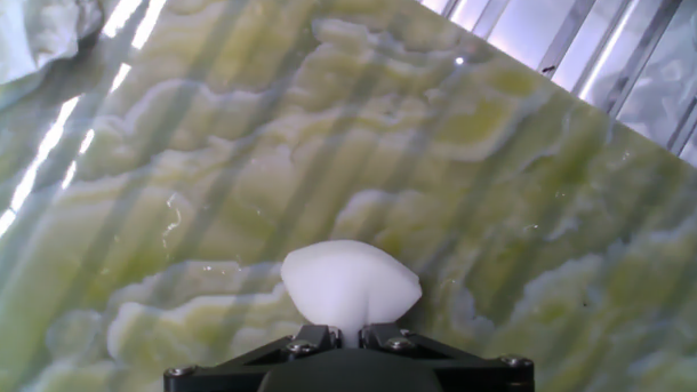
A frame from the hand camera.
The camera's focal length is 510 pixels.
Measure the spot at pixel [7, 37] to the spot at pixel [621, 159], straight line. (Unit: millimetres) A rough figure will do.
Straight line: 316 mm.
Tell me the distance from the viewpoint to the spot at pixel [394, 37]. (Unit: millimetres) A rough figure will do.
Close to 269 mm.
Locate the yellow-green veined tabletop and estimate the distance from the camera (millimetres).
[470, 159], 264 mm
